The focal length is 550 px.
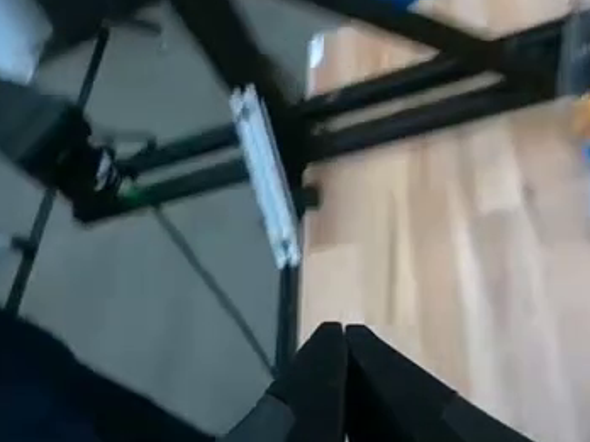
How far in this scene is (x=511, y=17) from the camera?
1.687ft

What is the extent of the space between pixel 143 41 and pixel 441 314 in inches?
87.61

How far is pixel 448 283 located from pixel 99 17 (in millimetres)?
2394

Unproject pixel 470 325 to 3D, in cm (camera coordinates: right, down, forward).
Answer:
(12.2, 7.3, 37.9)

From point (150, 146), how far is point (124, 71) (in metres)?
1.795

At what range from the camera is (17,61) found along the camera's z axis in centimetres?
248.2

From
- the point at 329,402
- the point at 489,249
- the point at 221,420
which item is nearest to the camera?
the point at 329,402

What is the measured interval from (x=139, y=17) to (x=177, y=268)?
134.4 centimetres

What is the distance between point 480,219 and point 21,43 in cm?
258.8

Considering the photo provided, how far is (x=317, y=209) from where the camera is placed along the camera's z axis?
1.627 ft

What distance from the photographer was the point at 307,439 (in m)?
0.061

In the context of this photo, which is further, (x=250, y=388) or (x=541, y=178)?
(x=250, y=388)

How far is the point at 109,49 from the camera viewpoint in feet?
7.910

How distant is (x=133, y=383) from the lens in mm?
1401

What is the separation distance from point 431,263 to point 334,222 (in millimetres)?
97

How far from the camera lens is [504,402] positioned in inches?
13.50

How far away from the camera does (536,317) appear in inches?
14.34

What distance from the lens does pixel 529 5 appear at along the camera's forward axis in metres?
0.511

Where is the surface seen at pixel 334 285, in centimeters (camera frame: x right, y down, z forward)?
(3.2, 5.2, 44.3)

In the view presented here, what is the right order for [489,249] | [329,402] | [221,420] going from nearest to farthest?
[329,402], [489,249], [221,420]

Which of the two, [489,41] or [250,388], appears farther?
[250,388]

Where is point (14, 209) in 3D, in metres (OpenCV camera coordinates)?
(-1.042, -0.043, 2.047)

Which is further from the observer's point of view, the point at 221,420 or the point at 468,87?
the point at 221,420
